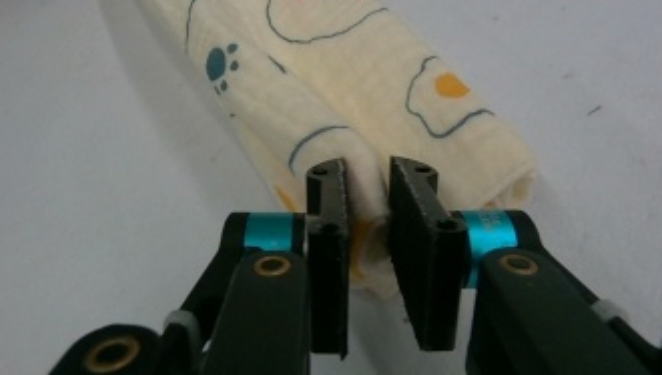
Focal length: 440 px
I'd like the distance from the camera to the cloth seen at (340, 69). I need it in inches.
Approx. 5.7 in.
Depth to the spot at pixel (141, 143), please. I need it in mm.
Approx. 169 mm.
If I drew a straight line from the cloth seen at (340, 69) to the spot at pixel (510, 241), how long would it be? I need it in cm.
Approx. 8.9 cm.
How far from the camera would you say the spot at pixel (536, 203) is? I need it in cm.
Approx. 11.0 cm.
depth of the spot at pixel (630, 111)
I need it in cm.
Approx. 12.5 cm.
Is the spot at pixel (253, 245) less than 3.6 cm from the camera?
No.
